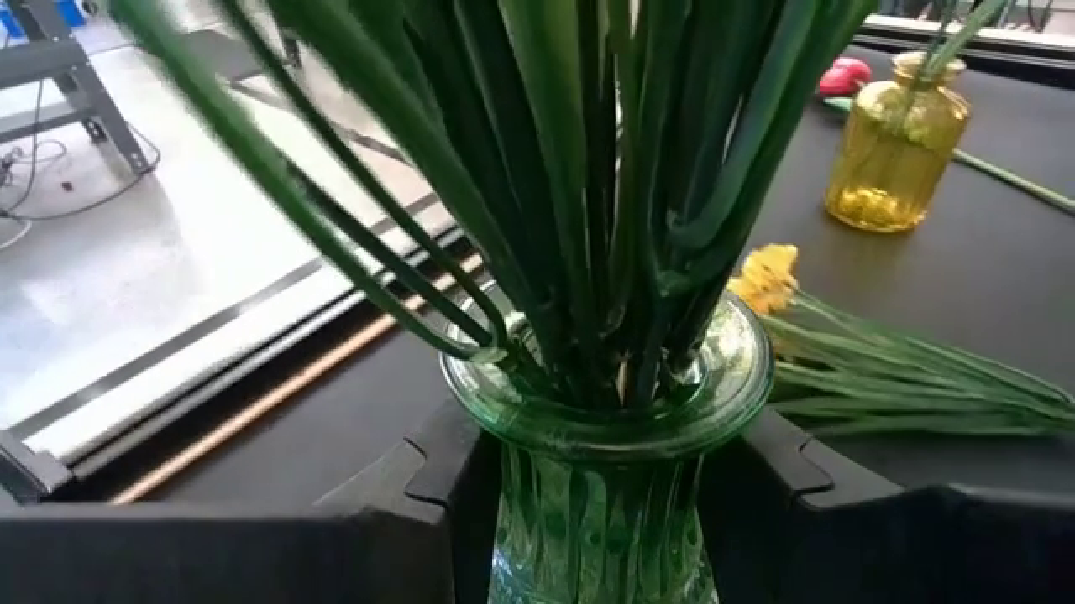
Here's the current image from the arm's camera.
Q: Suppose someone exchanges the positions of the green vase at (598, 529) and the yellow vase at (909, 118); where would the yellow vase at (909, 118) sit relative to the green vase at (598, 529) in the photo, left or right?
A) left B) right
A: A
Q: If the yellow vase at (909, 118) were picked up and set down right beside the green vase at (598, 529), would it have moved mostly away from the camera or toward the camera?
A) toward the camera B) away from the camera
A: A
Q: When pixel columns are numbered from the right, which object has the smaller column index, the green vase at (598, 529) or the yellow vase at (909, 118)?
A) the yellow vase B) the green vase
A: A
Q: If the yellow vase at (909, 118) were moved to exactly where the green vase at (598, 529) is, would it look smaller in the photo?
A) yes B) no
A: B
